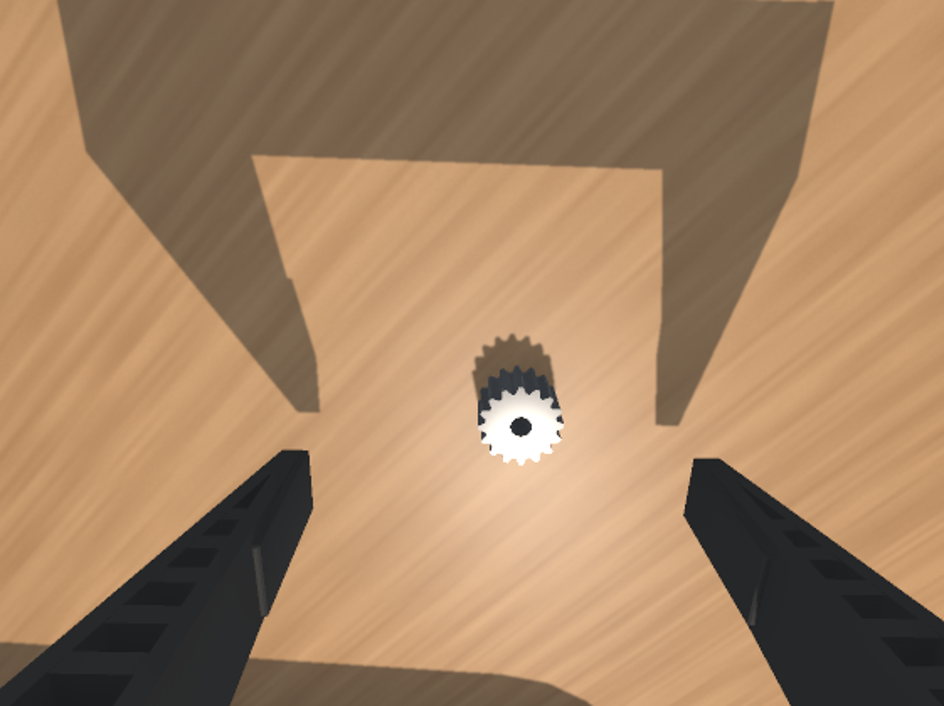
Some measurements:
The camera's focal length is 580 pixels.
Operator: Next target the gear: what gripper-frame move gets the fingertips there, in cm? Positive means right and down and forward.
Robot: 0.4, -1.7, 0.9
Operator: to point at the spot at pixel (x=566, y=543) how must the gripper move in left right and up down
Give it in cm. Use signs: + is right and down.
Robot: 2.2, 3.6
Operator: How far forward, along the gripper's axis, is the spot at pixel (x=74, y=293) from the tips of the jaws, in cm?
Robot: 2.6
